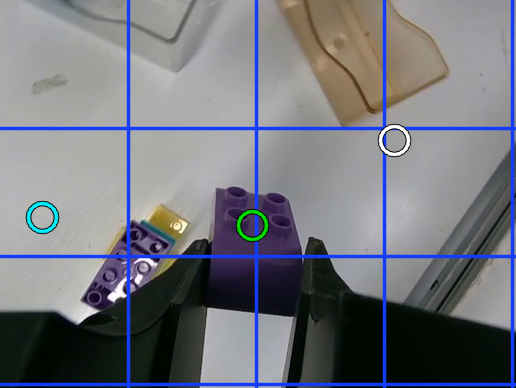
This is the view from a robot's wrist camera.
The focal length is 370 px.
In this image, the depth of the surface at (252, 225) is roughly 14.1 cm.
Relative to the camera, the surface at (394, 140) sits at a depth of 37.0 cm.
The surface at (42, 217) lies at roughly 31.8 cm from the camera.
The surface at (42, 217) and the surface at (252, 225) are 25.7 cm apart.
